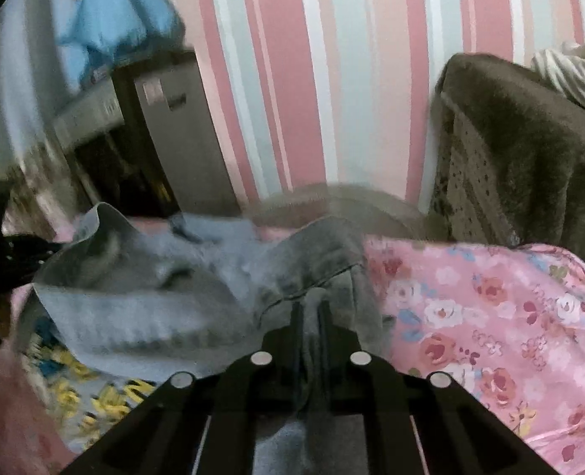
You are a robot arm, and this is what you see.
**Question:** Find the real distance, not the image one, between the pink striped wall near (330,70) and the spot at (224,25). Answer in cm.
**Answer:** 31.7 centimetres

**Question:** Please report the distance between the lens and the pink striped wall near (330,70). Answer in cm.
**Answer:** 53.5 centimetres

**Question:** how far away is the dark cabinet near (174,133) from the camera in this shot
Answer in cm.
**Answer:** 55.8 centimetres

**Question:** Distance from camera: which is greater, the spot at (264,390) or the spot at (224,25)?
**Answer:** the spot at (224,25)

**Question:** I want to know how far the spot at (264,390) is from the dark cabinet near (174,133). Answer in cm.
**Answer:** 64.5 centimetres

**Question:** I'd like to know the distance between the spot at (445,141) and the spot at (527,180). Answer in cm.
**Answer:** 39.5 centimetres

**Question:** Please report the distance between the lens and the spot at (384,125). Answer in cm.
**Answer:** 59.8 centimetres

